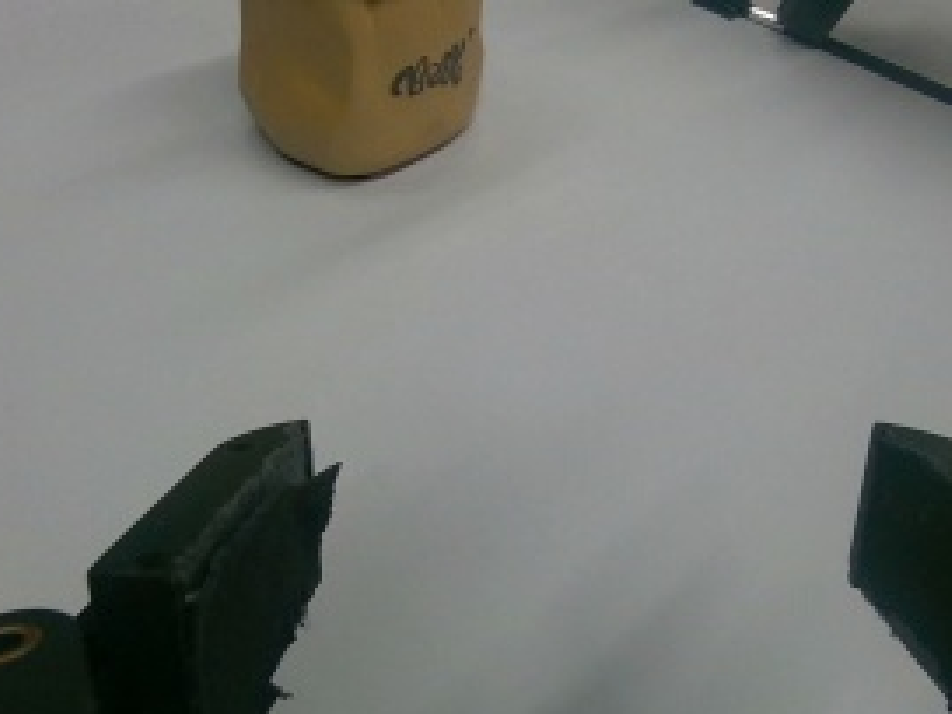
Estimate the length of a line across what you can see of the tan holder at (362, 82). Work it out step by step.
Real size ~ 7.8 cm
Opposite edges: (243, 89), (477, 89)
Size in the image = 477 - 243 = 234 px
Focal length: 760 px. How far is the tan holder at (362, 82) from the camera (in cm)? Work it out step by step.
Distance = focal length * real size / size in the image = 760 * 7.8 / 234 = 25.3 cm
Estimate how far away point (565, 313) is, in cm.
23.3
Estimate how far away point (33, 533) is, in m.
0.169
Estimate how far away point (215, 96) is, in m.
0.284
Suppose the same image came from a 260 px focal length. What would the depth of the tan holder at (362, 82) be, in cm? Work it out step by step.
Distance = focal length * real size / size in the image = 260 * 7.8 / 234 = 8.7 cm
